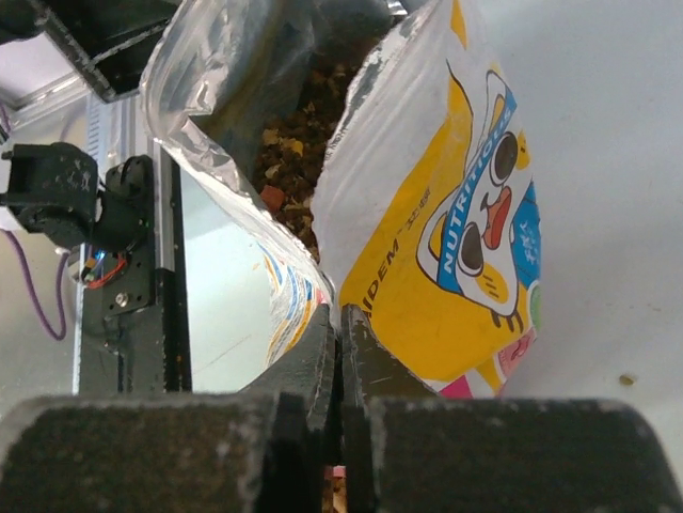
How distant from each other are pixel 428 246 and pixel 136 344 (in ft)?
1.421

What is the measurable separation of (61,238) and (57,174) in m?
0.067

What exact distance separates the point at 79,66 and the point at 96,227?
28.7 cm

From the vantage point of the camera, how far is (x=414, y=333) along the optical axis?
0.168 m

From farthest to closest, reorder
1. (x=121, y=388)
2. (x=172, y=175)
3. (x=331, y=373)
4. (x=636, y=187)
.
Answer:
(x=172, y=175), (x=121, y=388), (x=636, y=187), (x=331, y=373)

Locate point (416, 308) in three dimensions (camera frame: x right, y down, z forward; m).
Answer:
(0.028, 0.019, 0.168)

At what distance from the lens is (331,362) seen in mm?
96

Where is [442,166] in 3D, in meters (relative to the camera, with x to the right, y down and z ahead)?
(0.036, -0.032, 0.163)

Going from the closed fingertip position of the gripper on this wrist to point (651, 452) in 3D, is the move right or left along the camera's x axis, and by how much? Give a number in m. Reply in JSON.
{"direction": "right", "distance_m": 0.022}

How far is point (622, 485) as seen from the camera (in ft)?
0.101

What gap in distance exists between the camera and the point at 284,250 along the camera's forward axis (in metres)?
0.136

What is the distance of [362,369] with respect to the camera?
89 millimetres

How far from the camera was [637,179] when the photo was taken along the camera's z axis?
0.374m

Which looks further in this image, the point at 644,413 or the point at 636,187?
the point at 636,187

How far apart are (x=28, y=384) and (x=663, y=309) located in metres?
0.661

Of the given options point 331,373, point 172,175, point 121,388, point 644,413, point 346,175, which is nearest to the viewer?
point 331,373

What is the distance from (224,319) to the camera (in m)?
0.477

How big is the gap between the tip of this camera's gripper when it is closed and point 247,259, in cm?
35.4

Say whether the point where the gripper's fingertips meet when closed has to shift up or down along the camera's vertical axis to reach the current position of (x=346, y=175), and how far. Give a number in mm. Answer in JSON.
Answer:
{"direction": "up", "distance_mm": 41}

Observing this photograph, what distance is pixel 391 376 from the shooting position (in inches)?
3.39

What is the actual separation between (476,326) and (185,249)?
40.5 cm

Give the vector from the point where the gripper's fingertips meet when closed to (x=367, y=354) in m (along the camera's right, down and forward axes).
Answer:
(0.006, 0.003, -0.052)

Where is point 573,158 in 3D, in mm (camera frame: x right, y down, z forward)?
(202, -85, 397)

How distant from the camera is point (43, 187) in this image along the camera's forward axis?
16.58 inches

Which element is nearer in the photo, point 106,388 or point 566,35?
point 566,35

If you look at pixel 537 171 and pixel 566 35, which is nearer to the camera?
pixel 537 171

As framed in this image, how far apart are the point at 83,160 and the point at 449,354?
424 millimetres
